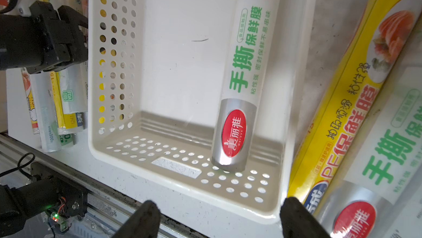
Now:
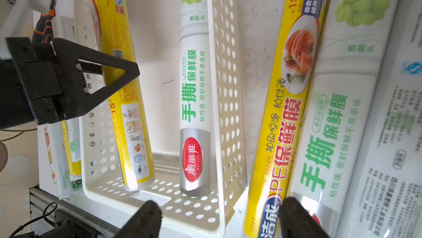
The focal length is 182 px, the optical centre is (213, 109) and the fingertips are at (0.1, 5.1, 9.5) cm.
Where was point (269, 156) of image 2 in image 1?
[329, 143]
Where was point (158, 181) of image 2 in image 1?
[178, 149]
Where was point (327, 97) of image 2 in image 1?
[420, 93]
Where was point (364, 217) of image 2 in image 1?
out of view
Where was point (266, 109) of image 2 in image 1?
[334, 93]
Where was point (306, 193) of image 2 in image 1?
[366, 185]
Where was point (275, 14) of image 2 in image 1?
out of view
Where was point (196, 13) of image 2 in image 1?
out of view
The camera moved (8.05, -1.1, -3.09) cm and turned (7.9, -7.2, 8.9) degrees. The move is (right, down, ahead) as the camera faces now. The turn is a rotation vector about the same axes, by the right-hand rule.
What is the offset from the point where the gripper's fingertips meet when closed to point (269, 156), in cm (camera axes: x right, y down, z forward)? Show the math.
Same point in image 1: (329, 143)
Lens distortion: small
Corrected for the turn = (329, 143) rotated by (-7.9, 7.2, -8.9) degrees = (375, 151)
Shift in x = 375 - 269 = 106 px
Pixels from centre = 375 - 213 = 162 px
Depth = (focal length * move right - pixels from centre * move ahead) / shift = (182 * 8.05 - 162 * (-3.09)) / 106 = (1465.1 - (-500.58)) / 106 = 1965.68 / 106 = 18.5 cm
Right of the camera ~ 5.7 cm
Down from the camera ~ 4.5 cm
From the fingertips = (right, down, depth) - fingertips = (5.7, 4.5, 18.5) - (0.1, 5.1, 9.5) = (5.6, -0.6, 9.0) cm
Would closing now pinch that exact spot? no
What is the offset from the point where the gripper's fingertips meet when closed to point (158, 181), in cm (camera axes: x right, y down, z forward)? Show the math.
Same point in image 1: (178, 149)
Lens distortion: small
Corrected for the turn = (178, 149) rotated by (-7.9, 7.2, -8.9) degrees = (209, 179)
Shift in x = 209 - 158 = 51 px
Pixels from centre = 209 - 213 = -4 px
Depth = (focal length * move right - pixels from centre * move ahead) / shift = (182 * 8.05 - (-4) * (-3.09)) / 51 = (1465.1 - 12.36) / 51 = 1452.74 / 51 = 28.5 cm
Right of the camera ~ -8.6 cm
Down from the camera ~ 10.6 cm
From the fingertips = (right, down, depth) - fingertips = (-8.6, 10.6, 28.5) - (0.1, 5.1, 9.5) = (-8.7, 5.5, 19.0) cm
Would closing now pinch that exact spot? no
